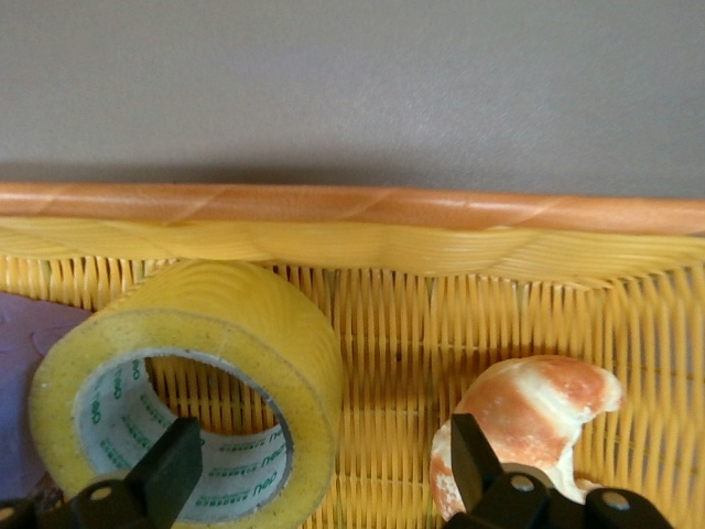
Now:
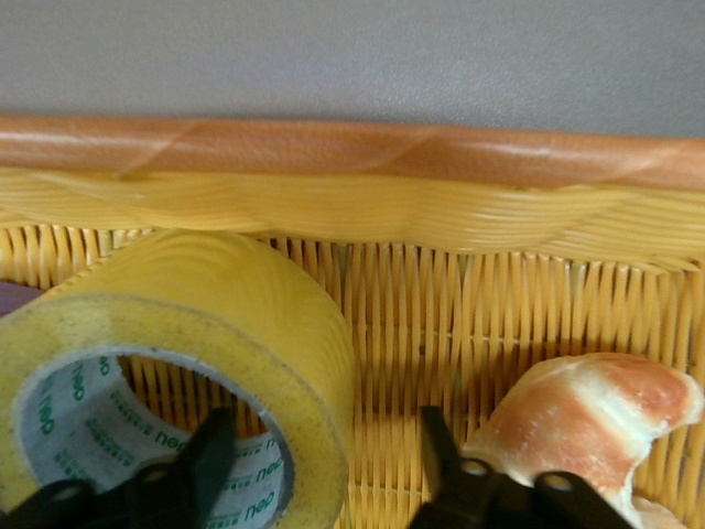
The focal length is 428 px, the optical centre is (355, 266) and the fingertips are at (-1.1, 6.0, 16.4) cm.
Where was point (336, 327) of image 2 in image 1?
[327, 337]
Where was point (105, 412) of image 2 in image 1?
[136, 410]
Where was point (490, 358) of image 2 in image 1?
[455, 362]
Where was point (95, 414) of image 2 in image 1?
[129, 412]
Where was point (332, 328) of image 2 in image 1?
[323, 337]
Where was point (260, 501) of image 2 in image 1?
[265, 480]
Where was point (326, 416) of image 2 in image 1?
[318, 401]
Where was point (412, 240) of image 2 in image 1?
[387, 266]
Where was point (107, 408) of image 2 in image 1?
[138, 407]
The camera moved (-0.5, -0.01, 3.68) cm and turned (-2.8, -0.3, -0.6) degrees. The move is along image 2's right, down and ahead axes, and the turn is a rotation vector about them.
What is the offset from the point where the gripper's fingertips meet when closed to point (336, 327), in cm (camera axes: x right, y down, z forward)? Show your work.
Match in image 1: (327, 337)
Lens distortion: small
Corrected for the turn = (327, 337) rotated by (2.8, 0.3, 0.6) degrees = (329, 315)
Shift in y = 315 - 327 = -12 px
Pixels from centre = 315 - 266 = 49 px
Depth = (focal length * move down - pixels from centre * move ahead) / shift = (428 * (-0.01) - 49 * 3.68) / (-12) = (-4.28 - 180.32) / (-12) = -184.6 / (-12) = 15.4 cm
Right of the camera = (x - centre x) * depth / focal length = (336 - 355) * 15.4 / 428 = -0.7 cm
Down from the camera = (y - centre y) * depth / focal length = (327 - 266) * 15.4 / 428 = 2.2 cm
From the fingertips = (right, down, depth) - fingertips = (-0.7, 2.2, 15.4) - (-1.1, 6.0, 16.4) = (0.4, -3.8, -1.0) cm
Between the fingers? no
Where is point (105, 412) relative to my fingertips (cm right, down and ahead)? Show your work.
Match in image 1: (136, 410)
Lens distortion: small
Corrected for the turn = (136, 410) rotated by (2.8, 0.3, 0.6) degrees = (141, 384)
Shift in x = 141 - 105 = 36 px
Pixels from centre = 141 - 355 = -214 px
Depth = (focal length * move right - pixels from centre * move ahead) / shift = (428 * (-0.5) - (-214) * 3.68) / 36 = (-214 - (-787.52)) / 36 = 573.52 / 36 = 15.9 cm
Right of the camera = (x - centre x) * depth / focal length = (105 - 355) * 15.9 / 428 = -9.3 cm
Down from the camera = (y - centre y) * depth / focal length = (412 - 266) * 15.9 / 428 = 5.4 cm
From the fingertips = (right, down, depth) - fingertips = (-9.3, 5.4, 15.9) - (-1.1, 6.0, 16.4) = (-8.2, -0.6, -0.5) cm
Between the fingers? no
